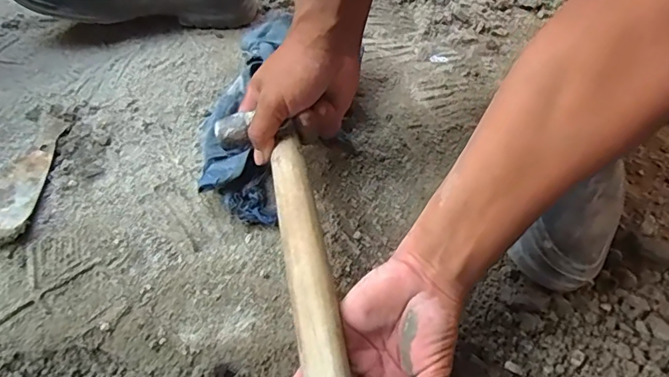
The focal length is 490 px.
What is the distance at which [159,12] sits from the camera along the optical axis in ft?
1.856

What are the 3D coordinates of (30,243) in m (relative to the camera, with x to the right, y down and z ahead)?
(-0.253, 0.046, 0.395)

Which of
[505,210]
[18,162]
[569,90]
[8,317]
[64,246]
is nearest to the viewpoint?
[569,90]

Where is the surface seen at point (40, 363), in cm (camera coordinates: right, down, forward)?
(-21.9, 13.0, 35.4)

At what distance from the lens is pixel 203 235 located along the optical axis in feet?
1.377

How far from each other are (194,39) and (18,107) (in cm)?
20.1

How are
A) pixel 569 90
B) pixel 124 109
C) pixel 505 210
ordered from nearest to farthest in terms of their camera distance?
pixel 569 90, pixel 505 210, pixel 124 109

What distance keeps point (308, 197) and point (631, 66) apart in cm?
22.2

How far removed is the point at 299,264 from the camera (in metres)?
0.356

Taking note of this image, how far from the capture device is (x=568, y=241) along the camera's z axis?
0.406 m

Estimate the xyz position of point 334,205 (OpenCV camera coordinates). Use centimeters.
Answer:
(0.0, 1.6, 44.8)

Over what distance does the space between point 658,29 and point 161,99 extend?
426 mm

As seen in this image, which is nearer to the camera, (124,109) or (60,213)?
(60,213)

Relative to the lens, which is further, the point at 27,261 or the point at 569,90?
the point at 27,261

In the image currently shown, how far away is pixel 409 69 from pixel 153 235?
340mm

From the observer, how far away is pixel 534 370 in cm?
39.9

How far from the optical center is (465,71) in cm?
57.3

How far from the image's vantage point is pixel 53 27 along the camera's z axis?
58.8 centimetres

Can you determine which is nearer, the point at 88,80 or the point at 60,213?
the point at 60,213

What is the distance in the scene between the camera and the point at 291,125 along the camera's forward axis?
40.2 cm

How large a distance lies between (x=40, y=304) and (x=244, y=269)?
0.157 m

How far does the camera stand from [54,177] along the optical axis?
434 mm

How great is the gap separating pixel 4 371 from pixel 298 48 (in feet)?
1.058
